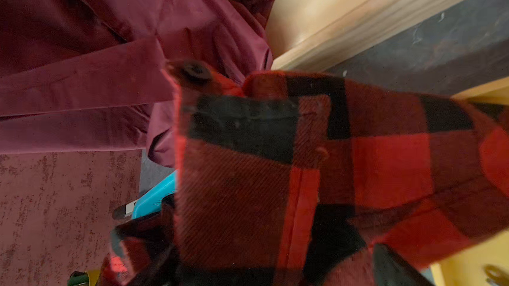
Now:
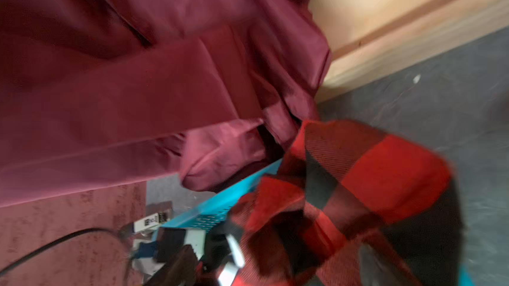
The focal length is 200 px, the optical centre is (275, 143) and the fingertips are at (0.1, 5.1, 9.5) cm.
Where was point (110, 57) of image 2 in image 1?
[89, 51]
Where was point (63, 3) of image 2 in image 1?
[55, 10]
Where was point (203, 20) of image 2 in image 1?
[173, 25]
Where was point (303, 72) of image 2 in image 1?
[250, 66]
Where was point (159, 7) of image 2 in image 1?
[136, 14]
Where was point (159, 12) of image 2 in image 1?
[136, 18]
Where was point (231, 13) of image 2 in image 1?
[196, 19]
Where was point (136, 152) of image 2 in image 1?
[108, 126]
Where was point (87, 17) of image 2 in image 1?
[73, 21]
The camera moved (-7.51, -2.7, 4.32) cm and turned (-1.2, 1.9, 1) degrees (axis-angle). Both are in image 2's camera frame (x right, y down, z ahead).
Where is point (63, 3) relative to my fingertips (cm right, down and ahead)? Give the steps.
In image 1: (55, 10)
Lens distortion: small
With the camera's turn undone = (55, 10) rotated by (1.2, -1.9, -1) degrees = (34, 3)
Shift in x = 34 − 63 = -29 px
Pixels from centre = 34 − 275 = -241 px
Depth = (focal length × move right − pixels from centre × move ahead) / shift = (200 × (-7.51) − (-241) × 4.32) / (-29) = (-1502 − (-1041.12)) / (-29) = -460.88 / (-29) = 15.9 cm
Right of the camera ≈ -17.0 cm
Down from the camera ≈ -10.4 cm
Offset = (right, down, depth) − fingertips = (-17.0, -10.4, 15.9) − (0.1, 5.1, 9.5) = (-17.1, -15.5, 6.4) cm
Between the fingers? no
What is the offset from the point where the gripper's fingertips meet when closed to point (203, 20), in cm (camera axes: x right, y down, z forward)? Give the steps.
In image 1: (173, 25)
Lens distortion: small
With the camera's turn undone = (173, 25) rotated by (1.2, -1.9, -1) degrees = (161, 19)
Shift in x = 161 − 203 = -42 px
Pixels from centre = 161 − 275 = -114 px
Depth = (focal length × move right − pixels from centre × move ahead) / shift = (200 × (-7.51) − (-114) × 4.32) / (-42) = (-1502 − (-492.48)) / (-42) = -1009.52 / (-42) = 24.0 cm
Right of the camera ≈ -8.7 cm
Down from the camera ≈ -13.7 cm
Offset = (right, down, depth) − fingertips = (-8.7, -13.7, 24.0) − (0.1, 5.1, 9.5) = (-8.8, -18.8, 14.5) cm
Between the fingers? no
